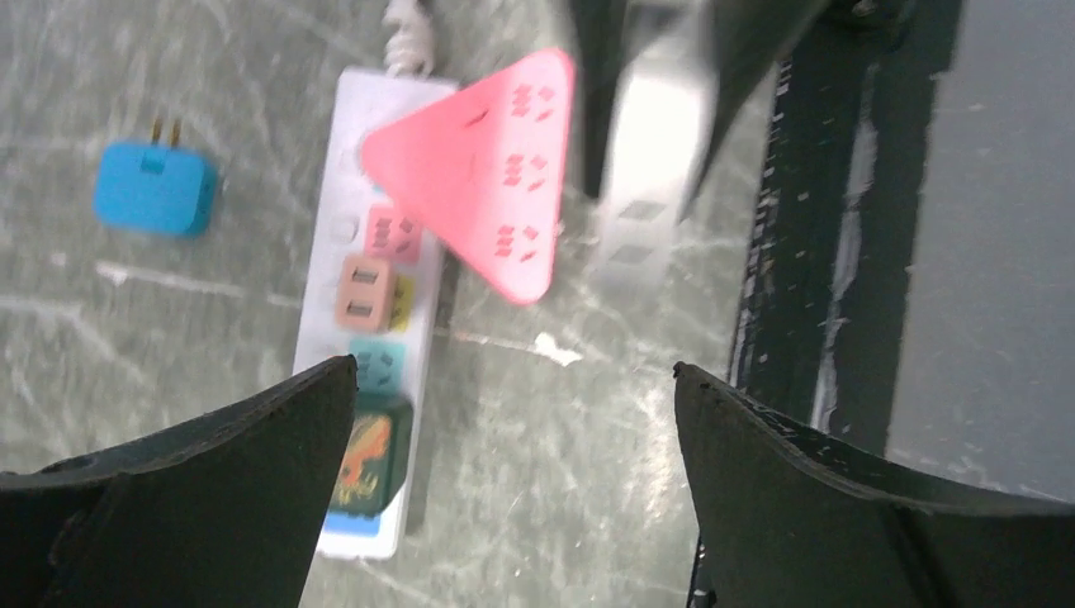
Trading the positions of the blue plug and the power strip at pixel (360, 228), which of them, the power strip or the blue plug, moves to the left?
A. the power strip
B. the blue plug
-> A
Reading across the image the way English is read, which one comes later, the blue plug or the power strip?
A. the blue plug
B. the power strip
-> B
